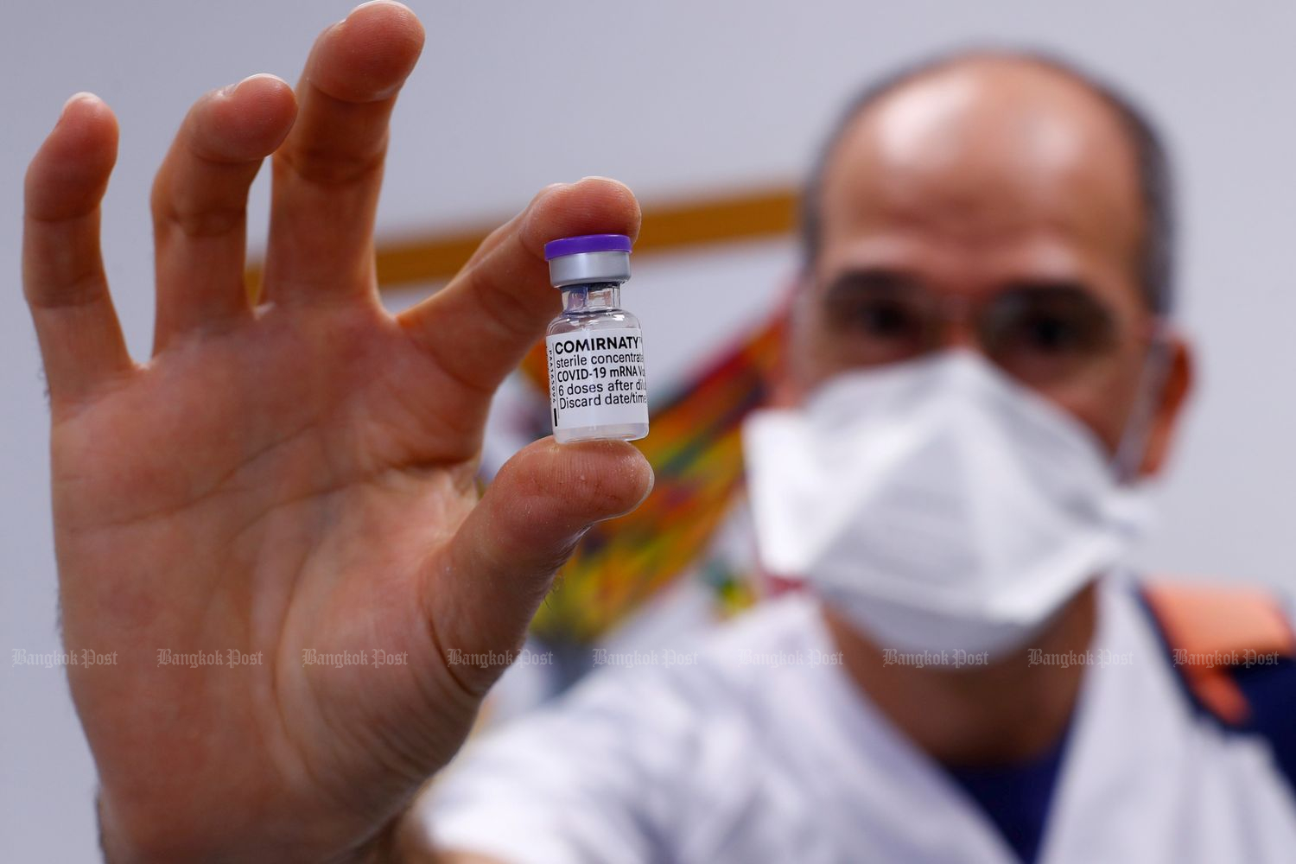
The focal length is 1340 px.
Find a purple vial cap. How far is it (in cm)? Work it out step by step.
Location: (586, 245)
Opposite edges: (544, 249), (629, 241)
Size in pixels = sqrt((629 - 544)^2 + (249 - 241)^2) = 85 px
Real size ≈ 1.7 cm
Depth = focal length * real size / size in pixels = 1340 * 1.7 / 85 = 26.8 cm
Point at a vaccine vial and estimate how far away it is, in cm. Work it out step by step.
Location: (594, 344)
Opposite edges: (586, 235), (601, 436)
Size in pixels = sqrt((601 - 586)^2 + (436 - 235)^2) = 202 px
Real size ≈ 4.0 cm
Depth = focal length * real size / size in pixels = 1340 * 4.0 / 202 = 26.5 cm
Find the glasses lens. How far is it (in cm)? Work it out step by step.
Location: (1046, 332)
Opposite edges: (980, 333), (1114, 332)
Size in pixels = sqrt((1114 - 980)^2 + (333 - 332)^2) = 134 px
Real size ≈ 4.6 cm
Depth = focal length * real size / size in pixels = 1340 * 4.6 / 134 = 46.0 cm
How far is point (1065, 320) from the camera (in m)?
0.457
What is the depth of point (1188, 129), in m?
0.558
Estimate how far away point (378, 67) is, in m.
0.277
